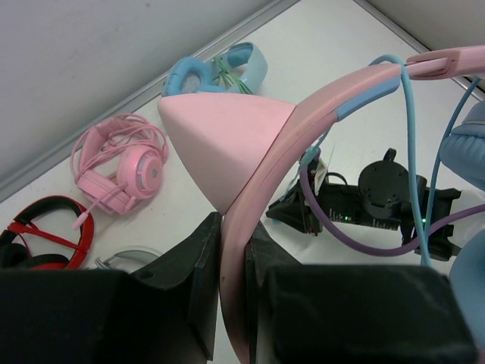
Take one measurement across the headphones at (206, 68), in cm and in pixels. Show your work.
Physical span: about 18.8 cm
Edge pixels: (170, 70), (267, 67)
Apparent span = sqrt((267 - 170)^2 + (70 - 67)^2) = 97 px
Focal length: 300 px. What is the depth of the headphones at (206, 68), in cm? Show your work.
Depth = focal length * physical span / apparent span = 300 * 18.8 / 97 = 58.1 cm
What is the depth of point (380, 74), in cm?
9.9
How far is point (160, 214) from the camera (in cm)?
58.4
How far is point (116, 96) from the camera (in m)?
0.687
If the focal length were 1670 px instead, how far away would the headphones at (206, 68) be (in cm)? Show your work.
Depth = focal length * physical span / apparent span = 1670 * 18.8 / 97 = 323.7 cm
